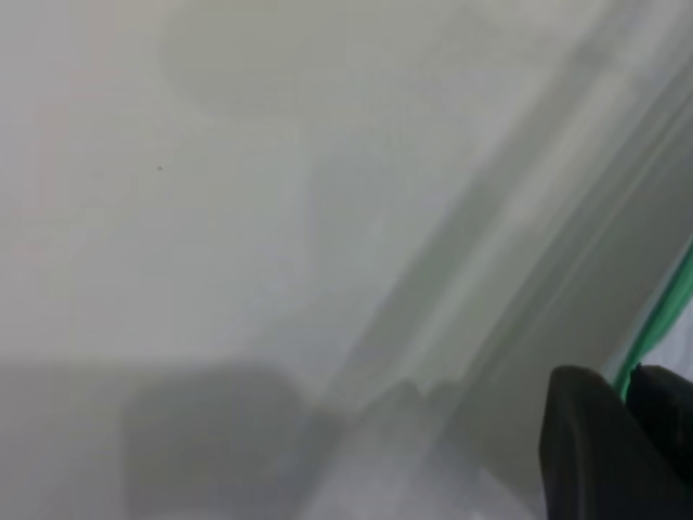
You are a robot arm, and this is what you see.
> How far is point <640, 480> from where the picture was taken?
A. 2 cm B. 4 cm C. 9 cm
C. 9 cm
> How far is point <580, 399> from where the picture was taken?
A. 96 cm B. 47 cm C. 23 cm D. 11 cm
D. 11 cm
> How far is point <593, 426> from where the picture was taken?
A. 5 cm B. 22 cm C. 10 cm
C. 10 cm
> How far is point <677, 400> from where the picture was taken?
A. 7 cm B. 11 cm
B. 11 cm
> How far is point <606, 502> from where the picture was taken?
A. 8 cm B. 31 cm C. 16 cm
A. 8 cm
